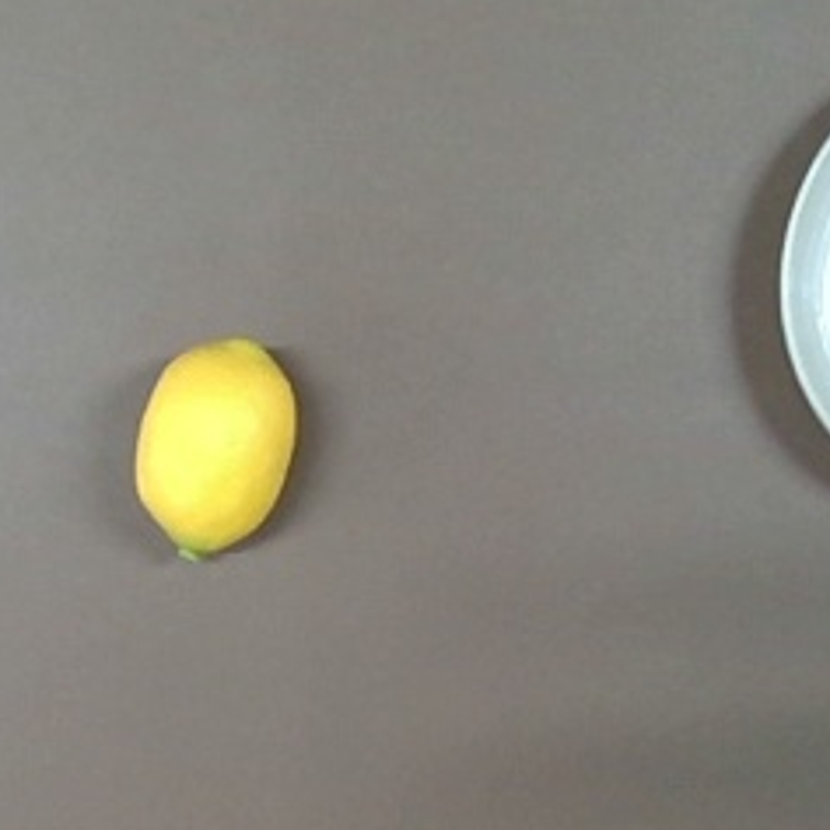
Find the true width of the lemon near column 222, row 404. I need it in cm.

6.1 centimetres

depth of the lemon near column 222, row 404
I need it in cm.

53.0 centimetres

